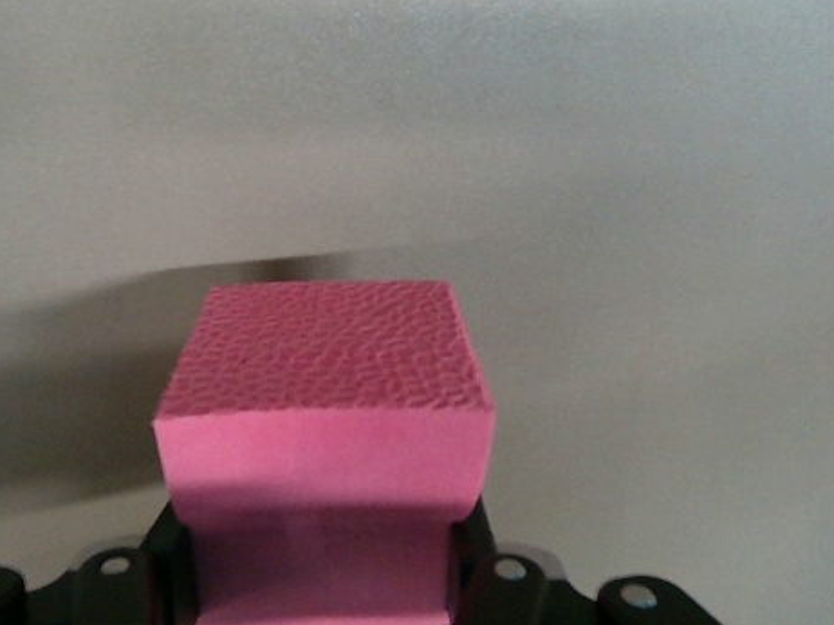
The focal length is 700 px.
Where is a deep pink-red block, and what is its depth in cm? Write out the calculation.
Location: (325, 414)
Opposite edges: (166, 477), (486, 461)
Apparent span = sqrt((486 - 166)**2 + (477 - 461)**2) = 320 px
Actual span ~ 5.7 cm
Depth = focal length * actual span / apparent span = 700 * 5.7 / 320 = 12.5 cm
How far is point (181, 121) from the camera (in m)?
0.18
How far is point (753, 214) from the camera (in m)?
0.27
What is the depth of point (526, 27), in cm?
20.7
